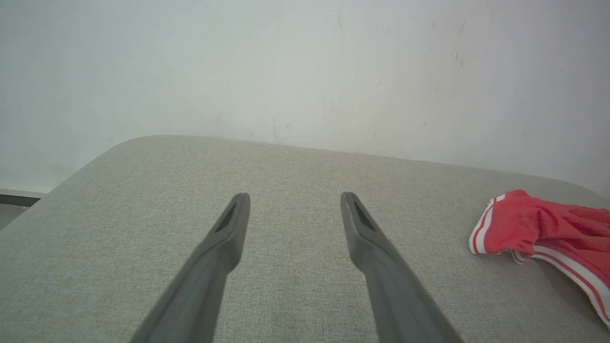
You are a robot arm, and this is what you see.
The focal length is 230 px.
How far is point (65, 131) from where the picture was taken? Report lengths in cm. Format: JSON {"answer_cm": 60.3}
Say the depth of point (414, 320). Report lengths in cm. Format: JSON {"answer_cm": 5.2}
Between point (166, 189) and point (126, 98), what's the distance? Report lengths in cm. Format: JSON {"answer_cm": 42.3}
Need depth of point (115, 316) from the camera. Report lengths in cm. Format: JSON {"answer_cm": 16.8}
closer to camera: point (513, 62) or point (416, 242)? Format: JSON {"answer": "point (416, 242)"}
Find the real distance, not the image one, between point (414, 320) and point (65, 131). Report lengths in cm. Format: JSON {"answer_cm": 87.4}
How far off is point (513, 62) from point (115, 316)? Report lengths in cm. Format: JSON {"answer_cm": 82.2}
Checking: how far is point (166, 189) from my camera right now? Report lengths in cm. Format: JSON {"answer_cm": 29.4}
